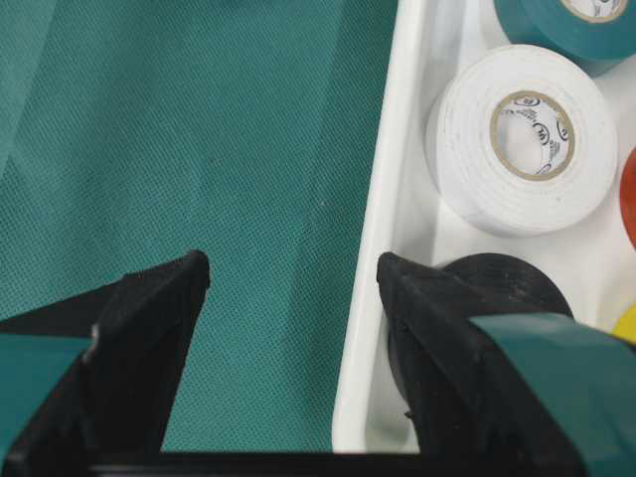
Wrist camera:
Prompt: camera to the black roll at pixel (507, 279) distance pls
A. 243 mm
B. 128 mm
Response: A. 243 mm

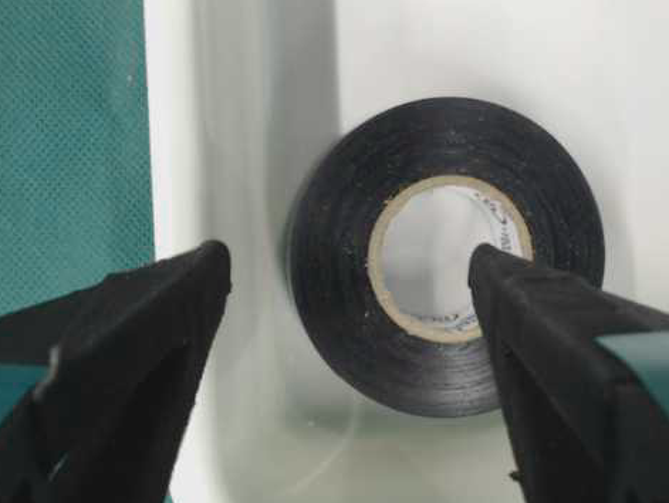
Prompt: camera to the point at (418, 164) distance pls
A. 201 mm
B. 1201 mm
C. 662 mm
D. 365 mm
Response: A. 201 mm

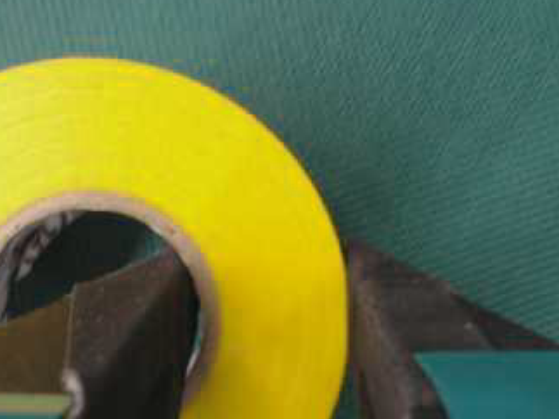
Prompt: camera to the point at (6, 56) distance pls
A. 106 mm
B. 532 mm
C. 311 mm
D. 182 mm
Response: D. 182 mm

